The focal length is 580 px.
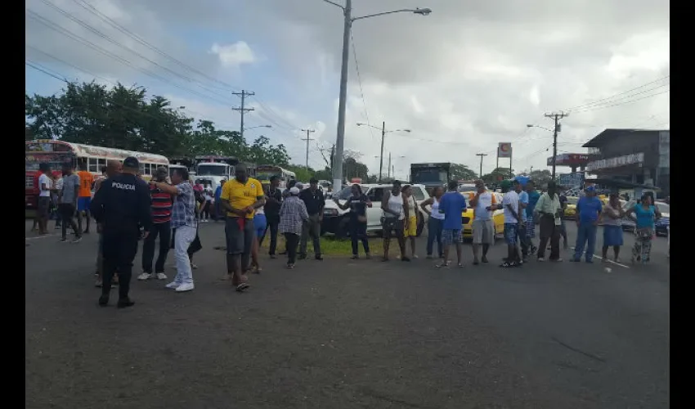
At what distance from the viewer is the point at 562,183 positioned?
220 ft

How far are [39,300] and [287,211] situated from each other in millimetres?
4622

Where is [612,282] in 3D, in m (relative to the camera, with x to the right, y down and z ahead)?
(4.74, 1.40, 10.32)

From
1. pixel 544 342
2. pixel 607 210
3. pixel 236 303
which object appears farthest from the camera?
pixel 607 210

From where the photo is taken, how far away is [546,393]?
4.69m

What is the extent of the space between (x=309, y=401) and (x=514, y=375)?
6.21 feet

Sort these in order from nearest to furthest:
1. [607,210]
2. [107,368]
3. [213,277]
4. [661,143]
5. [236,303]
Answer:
1. [107,368]
2. [236,303]
3. [213,277]
4. [607,210]
5. [661,143]

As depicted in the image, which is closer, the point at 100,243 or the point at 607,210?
the point at 100,243

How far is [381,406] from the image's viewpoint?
4367 mm

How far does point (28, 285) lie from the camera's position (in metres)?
8.30

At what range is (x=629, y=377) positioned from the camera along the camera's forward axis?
5133mm

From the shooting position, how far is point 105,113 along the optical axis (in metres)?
44.0

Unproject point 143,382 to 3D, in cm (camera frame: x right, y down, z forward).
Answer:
(-167, 145, 470)

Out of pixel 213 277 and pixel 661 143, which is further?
pixel 661 143

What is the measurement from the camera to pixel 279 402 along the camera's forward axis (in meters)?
4.38

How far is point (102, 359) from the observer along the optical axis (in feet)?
17.1

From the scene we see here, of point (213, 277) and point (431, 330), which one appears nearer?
point (431, 330)

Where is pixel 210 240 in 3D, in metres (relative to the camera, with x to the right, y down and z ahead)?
(-3.80, 1.01, 15.98)

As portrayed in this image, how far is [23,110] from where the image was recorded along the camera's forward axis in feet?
14.8

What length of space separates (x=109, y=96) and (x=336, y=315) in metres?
43.5

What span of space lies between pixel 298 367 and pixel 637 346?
3.64 metres

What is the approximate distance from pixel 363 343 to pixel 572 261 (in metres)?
8.76

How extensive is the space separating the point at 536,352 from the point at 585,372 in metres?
0.61
